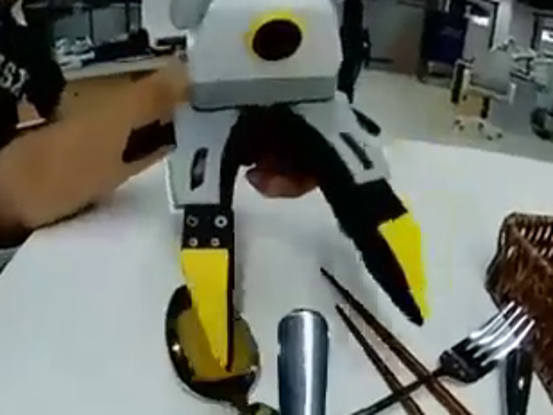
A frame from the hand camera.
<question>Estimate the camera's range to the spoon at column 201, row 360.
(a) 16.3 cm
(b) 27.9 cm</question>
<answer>(a) 16.3 cm</answer>
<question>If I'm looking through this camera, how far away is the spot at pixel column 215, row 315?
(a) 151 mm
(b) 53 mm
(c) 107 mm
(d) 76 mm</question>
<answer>(a) 151 mm</answer>
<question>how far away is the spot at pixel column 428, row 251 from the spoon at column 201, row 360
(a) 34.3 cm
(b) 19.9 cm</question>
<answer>(b) 19.9 cm</answer>
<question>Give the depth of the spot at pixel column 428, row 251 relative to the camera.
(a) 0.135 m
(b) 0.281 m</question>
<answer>(b) 0.281 m</answer>
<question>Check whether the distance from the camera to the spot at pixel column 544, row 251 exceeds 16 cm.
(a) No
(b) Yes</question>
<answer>(b) Yes</answer>
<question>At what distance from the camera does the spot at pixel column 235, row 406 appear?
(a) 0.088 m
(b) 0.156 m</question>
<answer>(b) 0.156 m</answer>
